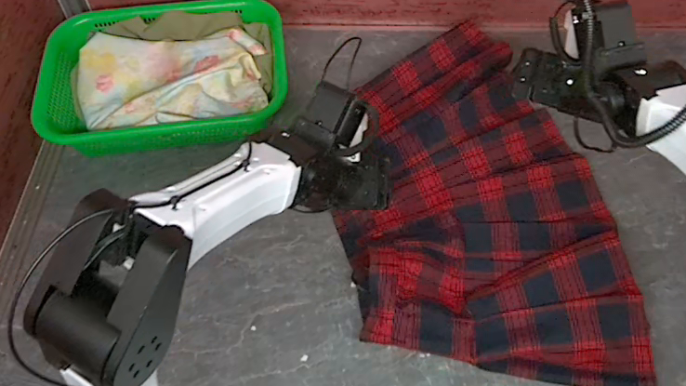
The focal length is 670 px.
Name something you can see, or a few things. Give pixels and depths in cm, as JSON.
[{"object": "olive green garment", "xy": [168, 26], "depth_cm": 113.2}, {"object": "pastel floral skirt", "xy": [198, 73], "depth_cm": 106.8}]
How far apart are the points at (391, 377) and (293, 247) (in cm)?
22.6
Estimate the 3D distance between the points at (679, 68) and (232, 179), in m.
0.449
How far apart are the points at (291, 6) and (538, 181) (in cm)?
54.7
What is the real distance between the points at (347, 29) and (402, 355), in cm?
61.8
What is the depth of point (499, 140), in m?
1.048
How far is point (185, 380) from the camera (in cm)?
84.2
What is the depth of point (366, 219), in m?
0.981
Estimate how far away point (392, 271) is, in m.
0.857
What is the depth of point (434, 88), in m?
1.078
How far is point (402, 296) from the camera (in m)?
0.852
